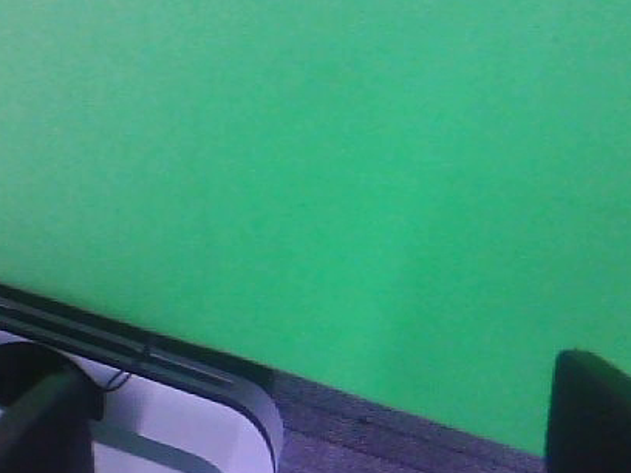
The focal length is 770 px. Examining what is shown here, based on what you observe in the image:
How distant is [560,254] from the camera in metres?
0.32

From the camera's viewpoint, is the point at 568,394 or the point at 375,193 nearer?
the point at 568,394

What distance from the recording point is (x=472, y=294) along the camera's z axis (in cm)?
32.4

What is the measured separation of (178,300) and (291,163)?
0.251 ft

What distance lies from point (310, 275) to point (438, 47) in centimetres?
11.0

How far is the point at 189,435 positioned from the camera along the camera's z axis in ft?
1.99

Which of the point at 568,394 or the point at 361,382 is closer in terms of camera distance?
the point at 568,394

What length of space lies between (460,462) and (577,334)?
0.82 meters

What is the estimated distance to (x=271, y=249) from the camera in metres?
0.33

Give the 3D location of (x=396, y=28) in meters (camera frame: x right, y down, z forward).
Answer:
(0.034, -0.088, 0.324)

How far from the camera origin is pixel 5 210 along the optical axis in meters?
0.34

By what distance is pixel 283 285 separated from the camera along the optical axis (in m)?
0.33

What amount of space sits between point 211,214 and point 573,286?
6.05 inches

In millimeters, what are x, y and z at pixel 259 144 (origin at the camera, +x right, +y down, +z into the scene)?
(-24, -39, 329)

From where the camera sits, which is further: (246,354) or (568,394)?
(246,354)

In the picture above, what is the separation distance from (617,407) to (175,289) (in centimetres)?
25.2

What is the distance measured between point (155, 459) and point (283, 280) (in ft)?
0.90

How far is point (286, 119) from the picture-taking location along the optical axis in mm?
328

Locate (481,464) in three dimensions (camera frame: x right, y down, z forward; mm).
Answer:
(231, 317, 1091)

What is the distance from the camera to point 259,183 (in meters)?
0.33

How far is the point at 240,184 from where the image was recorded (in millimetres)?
329
